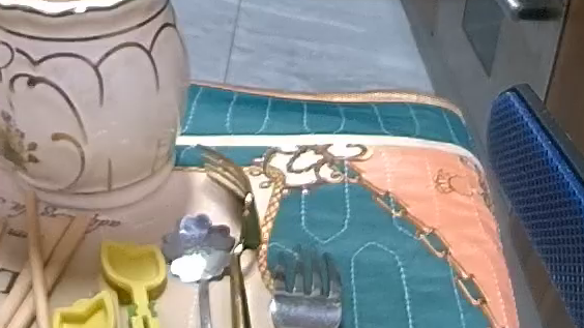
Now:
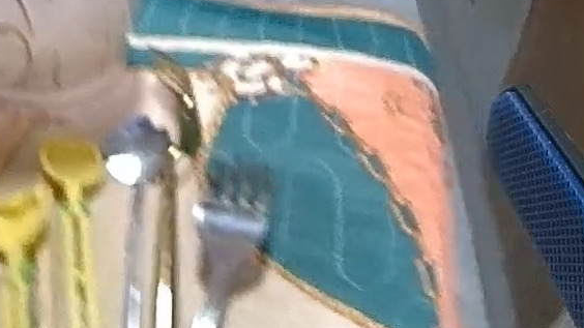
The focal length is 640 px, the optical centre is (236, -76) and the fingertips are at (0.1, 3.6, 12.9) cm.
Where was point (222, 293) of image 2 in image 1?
out of view
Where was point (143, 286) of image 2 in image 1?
out of view
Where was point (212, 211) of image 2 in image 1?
[284, 303]
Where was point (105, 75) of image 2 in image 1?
[156, 175]
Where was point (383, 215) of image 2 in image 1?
[450, 291]
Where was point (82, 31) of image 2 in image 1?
[134, 134]
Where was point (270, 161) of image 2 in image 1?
[331, 249]
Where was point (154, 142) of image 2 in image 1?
[216, 240]
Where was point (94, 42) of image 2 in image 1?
[146, 144]
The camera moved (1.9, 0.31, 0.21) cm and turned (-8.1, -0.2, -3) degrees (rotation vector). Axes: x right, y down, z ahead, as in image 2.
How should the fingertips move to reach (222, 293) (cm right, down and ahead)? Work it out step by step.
In image 1: out of view, so can't triangulate
Estimated depth: about 17.8 cm
Right of the camera: about -0.4 cm
Down from the camera: about 11.7 cm
Offset = (right, down, depth) - fingertips = (-0.4, 11.7, 17.8) - (0.1, 3.6, 12.9) = (-0.5, 8.1, 4.9) cm
Between the fingers? no
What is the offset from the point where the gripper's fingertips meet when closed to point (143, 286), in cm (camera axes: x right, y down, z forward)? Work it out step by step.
In image 1: out of view, so can't triangulate
Estimated depth: about 18.2 cm
Right of the camera: about -3.0 cm
Down from the camera: about 11.7 cm
Offset = (right, down, depth) - fingertips = (-3.0, 11.7, 18.2) - (0.1, 3.6, 12.9) = (-3.1, 8.1, 5.3) cm
Between the fingers? no
